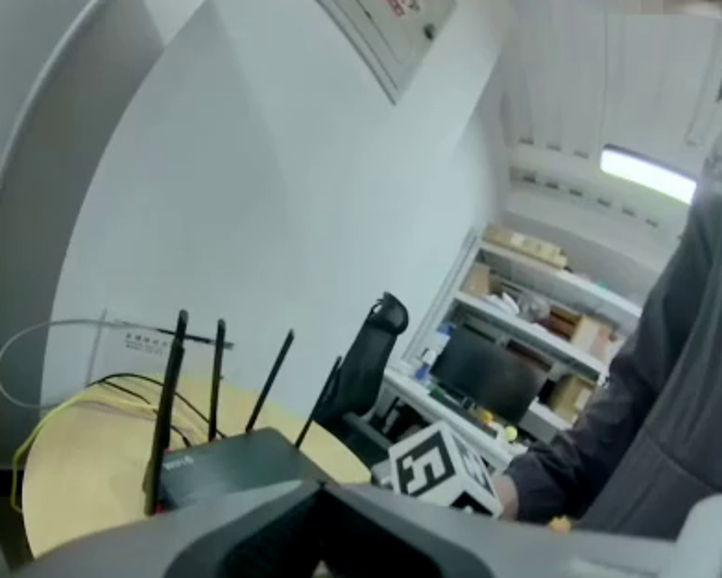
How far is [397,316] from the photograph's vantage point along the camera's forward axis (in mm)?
1346

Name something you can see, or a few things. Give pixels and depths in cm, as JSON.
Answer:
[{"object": "router", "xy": [229, 464], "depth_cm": 28.5}]

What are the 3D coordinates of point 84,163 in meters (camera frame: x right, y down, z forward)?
(-0.405, -0.224, 0.304)

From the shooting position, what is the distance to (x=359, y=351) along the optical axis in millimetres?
1229

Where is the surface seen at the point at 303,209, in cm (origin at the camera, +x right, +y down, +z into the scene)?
(-13.2, -19.2, 66.4)

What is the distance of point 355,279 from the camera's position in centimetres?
89.9

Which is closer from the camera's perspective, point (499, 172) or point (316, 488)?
point (316, 488)

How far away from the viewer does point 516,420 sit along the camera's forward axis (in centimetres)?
138.3

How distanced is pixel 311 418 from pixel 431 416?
3.742ft

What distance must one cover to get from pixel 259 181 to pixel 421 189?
624mm

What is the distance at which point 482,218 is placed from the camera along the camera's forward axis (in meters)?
2.135

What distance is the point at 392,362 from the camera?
70.14 inches

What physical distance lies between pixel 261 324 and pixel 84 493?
1.758 feet

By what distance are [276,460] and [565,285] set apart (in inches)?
78.60

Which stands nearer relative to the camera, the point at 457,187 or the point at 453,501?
the point at 453,501

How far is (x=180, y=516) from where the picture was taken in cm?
5.3

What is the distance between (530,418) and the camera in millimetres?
1949

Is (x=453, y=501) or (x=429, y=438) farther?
(x=429, y=438)
